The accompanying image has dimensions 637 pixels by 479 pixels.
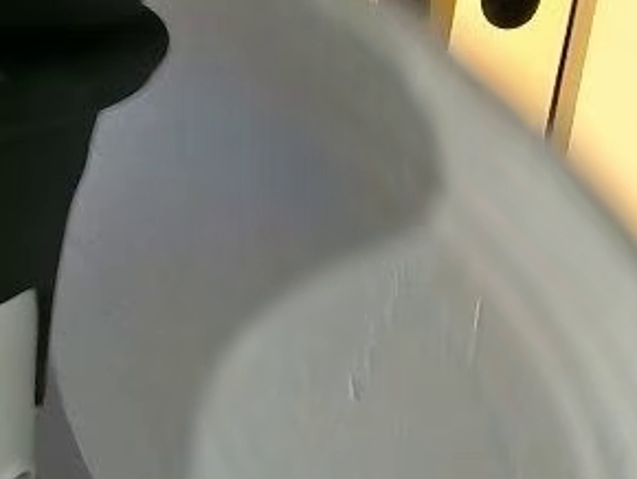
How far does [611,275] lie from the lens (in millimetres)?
111

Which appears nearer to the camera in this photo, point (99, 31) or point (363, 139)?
point (99, 31)

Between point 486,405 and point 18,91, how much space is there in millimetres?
95

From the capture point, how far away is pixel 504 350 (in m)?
0.120

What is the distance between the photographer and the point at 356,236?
126 millimetres

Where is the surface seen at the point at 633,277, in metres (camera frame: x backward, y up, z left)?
(-0.110, -0.006, -0.049)

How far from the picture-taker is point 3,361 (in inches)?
2.74

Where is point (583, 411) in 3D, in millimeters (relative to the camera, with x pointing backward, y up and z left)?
(-117, -29, -44)

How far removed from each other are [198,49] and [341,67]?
2.5 cm

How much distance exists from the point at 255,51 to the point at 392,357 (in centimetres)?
6.0

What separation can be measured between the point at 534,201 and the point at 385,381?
4.3cm

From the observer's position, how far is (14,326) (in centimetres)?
6.9

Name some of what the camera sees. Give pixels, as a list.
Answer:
- plate [455,433]

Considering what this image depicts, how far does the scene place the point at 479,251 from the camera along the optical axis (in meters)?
0.118

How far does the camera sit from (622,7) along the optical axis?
76.0 centimetres

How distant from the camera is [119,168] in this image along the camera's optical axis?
136 mm

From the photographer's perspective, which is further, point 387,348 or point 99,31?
point 387,348
